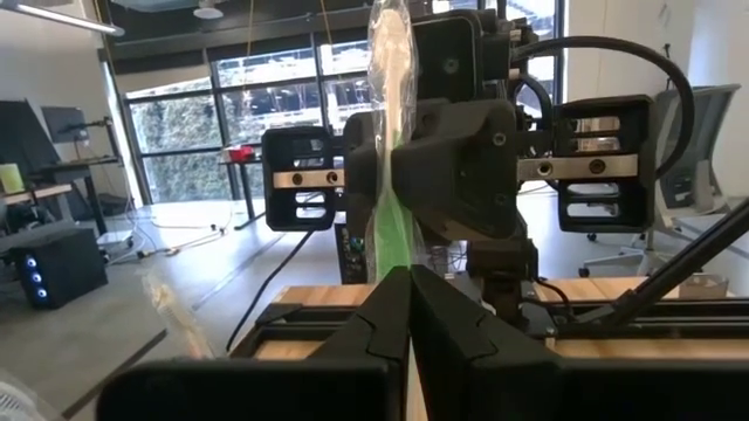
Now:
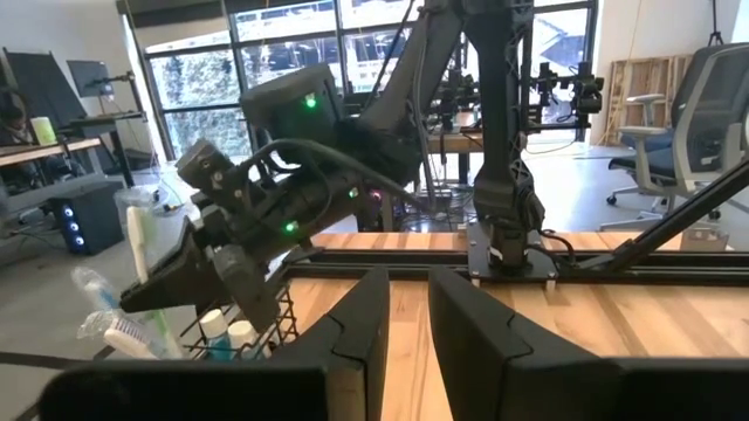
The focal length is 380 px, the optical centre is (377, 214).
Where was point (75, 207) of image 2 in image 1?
[39, 257]
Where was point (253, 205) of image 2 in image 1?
moved
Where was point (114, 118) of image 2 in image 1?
[88, 164]
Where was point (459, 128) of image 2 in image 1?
hidden
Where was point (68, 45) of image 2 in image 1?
[46, 91]
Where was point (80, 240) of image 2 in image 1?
[42, 292]
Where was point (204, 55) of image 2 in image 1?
[186, 100]
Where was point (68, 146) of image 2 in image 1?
[36, 193]
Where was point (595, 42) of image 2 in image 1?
[563, 88]
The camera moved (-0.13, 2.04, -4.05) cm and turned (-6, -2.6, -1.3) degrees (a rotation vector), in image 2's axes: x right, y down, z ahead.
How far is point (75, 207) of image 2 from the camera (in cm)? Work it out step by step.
In image 1: (39, 257)
Lens distortion: small
With the camera's turn undone = (39, 257) rotated by (6, 2.6, 1.3) degrees = (70, 209)
Shift in x = 70 - 75 = -5 px, too small to triangulate
Estimated depth ~ 289.6 cm
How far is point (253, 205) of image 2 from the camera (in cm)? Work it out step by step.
In image 1: it moved, so can't triangulate
Estimated depth ~ 29.0 cm
